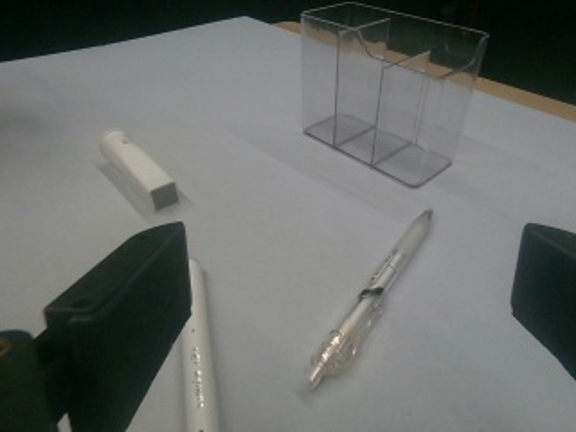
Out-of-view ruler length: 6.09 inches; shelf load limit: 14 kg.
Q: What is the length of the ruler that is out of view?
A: The ruler is 6.09 inches long.
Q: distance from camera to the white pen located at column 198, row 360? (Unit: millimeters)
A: 180 mm
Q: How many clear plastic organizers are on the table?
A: Just one
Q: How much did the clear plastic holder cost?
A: I can't tell its price from the photo.
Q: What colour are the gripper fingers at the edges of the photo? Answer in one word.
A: Black
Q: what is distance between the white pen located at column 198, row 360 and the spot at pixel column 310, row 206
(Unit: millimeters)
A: 134 mm
